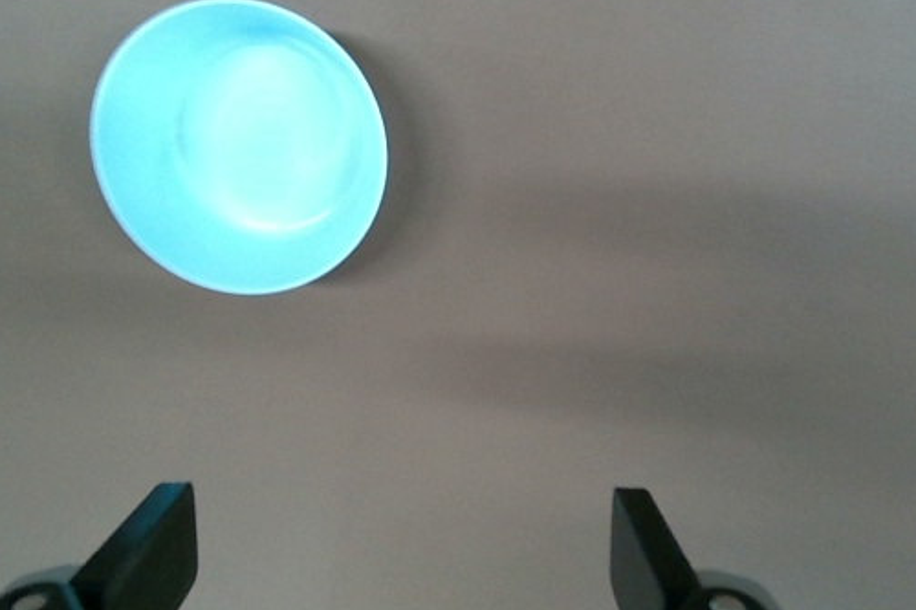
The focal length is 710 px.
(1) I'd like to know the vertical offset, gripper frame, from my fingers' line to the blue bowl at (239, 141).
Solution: Up 3.5 in.
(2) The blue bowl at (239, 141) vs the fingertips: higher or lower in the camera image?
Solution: Higher.
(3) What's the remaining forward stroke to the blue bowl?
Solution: 6.7 in.
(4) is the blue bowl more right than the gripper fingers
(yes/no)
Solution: No.
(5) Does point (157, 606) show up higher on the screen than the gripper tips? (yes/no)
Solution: No.
